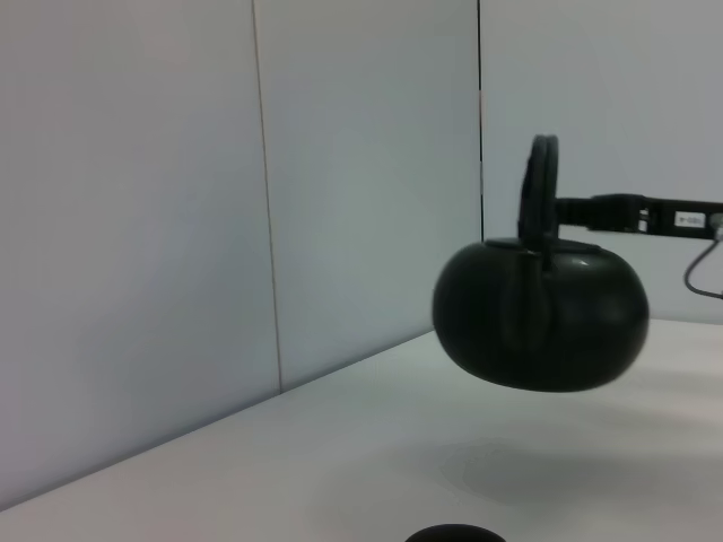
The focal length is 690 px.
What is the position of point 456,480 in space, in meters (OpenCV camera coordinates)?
(0.067, 0.135, 0.450)

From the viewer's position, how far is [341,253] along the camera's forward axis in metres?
0.710

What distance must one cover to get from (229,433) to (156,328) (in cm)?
10.4

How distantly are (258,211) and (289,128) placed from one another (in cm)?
8.6

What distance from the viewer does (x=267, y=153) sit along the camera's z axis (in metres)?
0.615

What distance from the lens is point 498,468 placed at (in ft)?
1.527

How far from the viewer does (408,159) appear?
79.0 cm

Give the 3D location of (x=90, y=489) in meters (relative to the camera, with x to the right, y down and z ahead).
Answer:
(-0.180, 0.148, 0.475)

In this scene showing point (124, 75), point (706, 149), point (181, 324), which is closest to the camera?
point (124, 75)

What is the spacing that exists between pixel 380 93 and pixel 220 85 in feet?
0.724

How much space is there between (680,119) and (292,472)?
1.939 ft

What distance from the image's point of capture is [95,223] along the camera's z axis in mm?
494

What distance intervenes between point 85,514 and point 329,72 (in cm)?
44.3

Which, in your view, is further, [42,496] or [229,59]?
[229,59]

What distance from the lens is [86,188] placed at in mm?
486

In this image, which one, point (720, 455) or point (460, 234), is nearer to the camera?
point (720, 455)

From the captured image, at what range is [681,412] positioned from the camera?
54.2 cm

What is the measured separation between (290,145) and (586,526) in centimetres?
40.7

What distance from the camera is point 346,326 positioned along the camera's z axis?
72.8 centimetres

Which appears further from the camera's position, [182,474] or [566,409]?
[566,409]

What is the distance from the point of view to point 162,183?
0.533 m

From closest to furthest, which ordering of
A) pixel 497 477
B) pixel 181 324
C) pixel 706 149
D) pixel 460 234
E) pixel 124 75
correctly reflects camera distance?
1. pixel 497 477
2. pixel 124 75
3. pixel 181 324
4. pixel 706 149
5. pixel 460 234

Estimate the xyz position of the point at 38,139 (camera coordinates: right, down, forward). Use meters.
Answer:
(-0.207, -0.089, 0.457)
